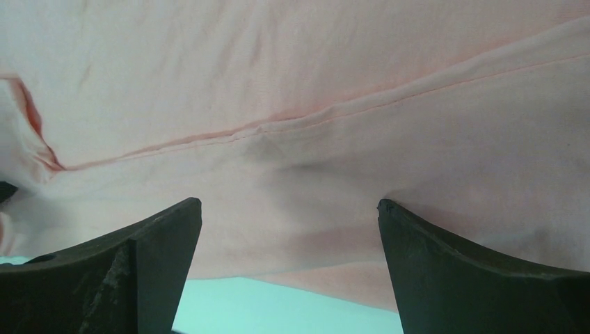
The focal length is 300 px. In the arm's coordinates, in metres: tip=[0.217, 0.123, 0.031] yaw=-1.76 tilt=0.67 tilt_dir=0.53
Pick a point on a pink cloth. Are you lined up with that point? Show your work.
Pink cloth: at (285, 109)
Where the gripper would land, going straight down: (309, 185)
Error right in the picture ≈ -0.013 m
Error up in the picture ≈ 0.042 m
Picture right, in the arm's axes = (cos(yaw), sin(yaw)) = (cos(-1.76), sin(-1.76)) = (-0.188, -0.982)
Picture up, in the arm's axes = (-sin(yaw), cos(yaw)) = (0.982, -0.188)
Move = error right × picture right + error up × picture up = -0.013 × (-0.188, -0.982) + 0.042 × (0.982, -0.188) = (0.044, 0.005) m
Goal = tip + move = (0.217, 0.123) + (0.044, 0.005) = (0.261, 0.128) m
Distance to move = √(0.044² + 0.005²) = 0.044 m
Lined up (within 0.02 m)? 0.044 ≥ 0.02, so no
